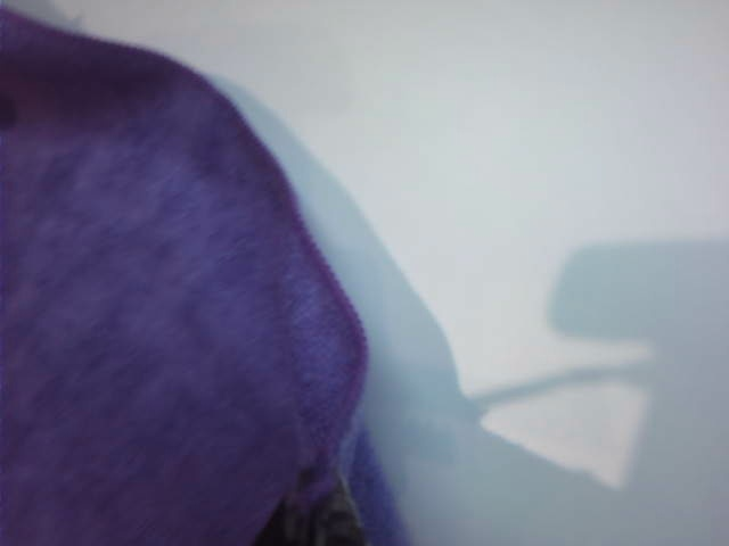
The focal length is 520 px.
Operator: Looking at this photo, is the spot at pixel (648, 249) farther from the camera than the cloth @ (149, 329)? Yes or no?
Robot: No.
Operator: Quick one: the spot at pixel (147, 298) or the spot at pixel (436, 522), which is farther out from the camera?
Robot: spot at pixel (147, 298)
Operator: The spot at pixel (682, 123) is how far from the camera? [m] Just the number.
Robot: 0.144
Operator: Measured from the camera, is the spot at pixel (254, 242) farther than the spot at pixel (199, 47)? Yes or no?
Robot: No.
